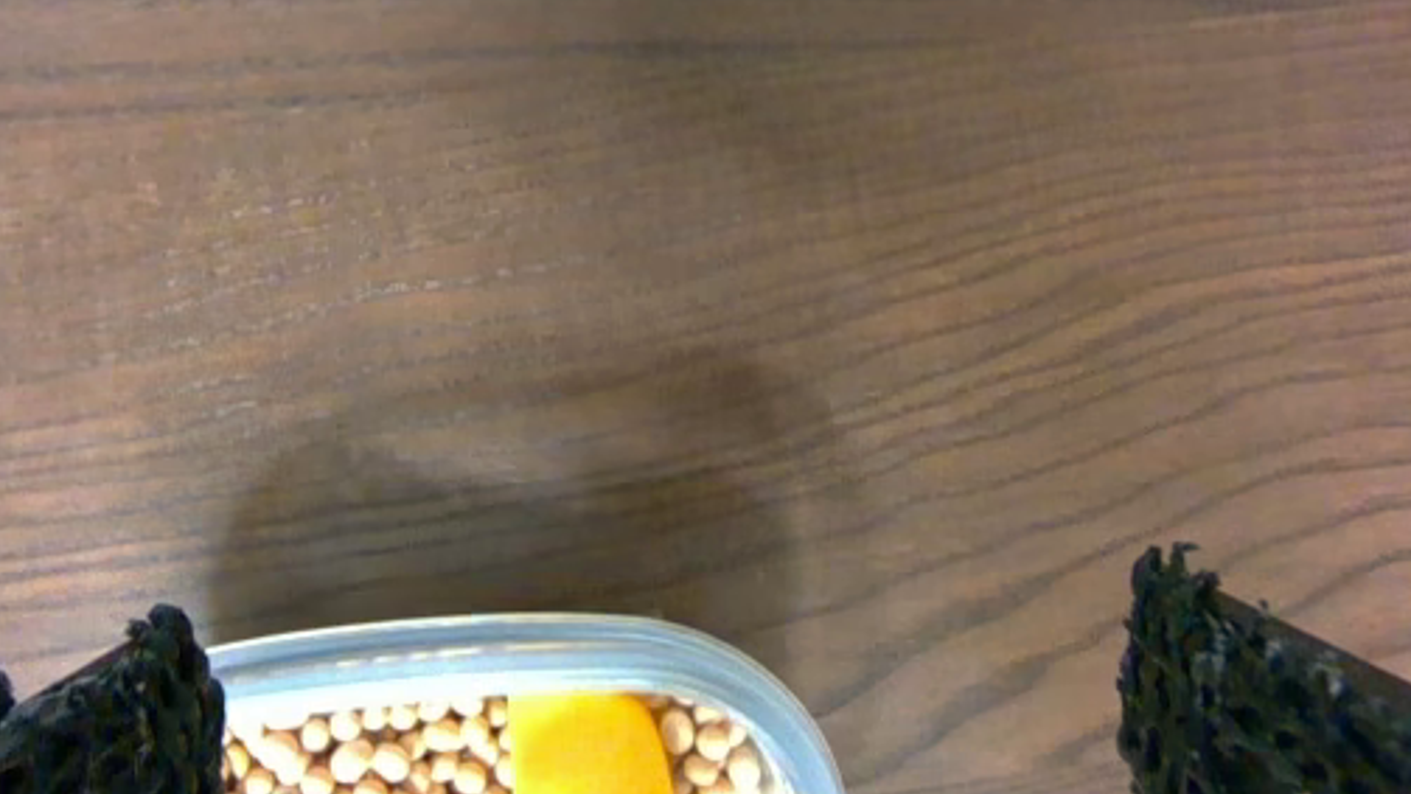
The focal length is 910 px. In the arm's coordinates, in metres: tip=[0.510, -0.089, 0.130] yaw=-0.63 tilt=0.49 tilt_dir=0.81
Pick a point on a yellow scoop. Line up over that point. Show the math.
Yellow scoop: at (590, 781)
Going straight down, the gripper lands at: (607, 521)
Offset right in the picture ~ -0.004 m
Offset up in the picture ~ -0.040 m
Picture right, in the arm's axes = (cos(yaw), sin(yaw)) = (cos(-0.63), sin(-0.63)) = (0.808, -0.589)
Picture up, in the arm's axes = (-sin(yaw), cos(yaw)) = (0.589, 0.808)
Move = offset right * picture right + offset up * picture up = -0.004 * (0.808, -0.589) + (-0.040) * (0.589, 0.808) = (-0.027, -0.030) m
New position = tip + move = (0.510, -0.089) + (-0.027, -0.030) = (0.483, -0.119) m
Length of the move = sqrt((-0.027)**2 + (-0.030)**2) = 0.040 m
Lined up to begin with (within 0.02 m)? 0.040 >= 0.02, so no
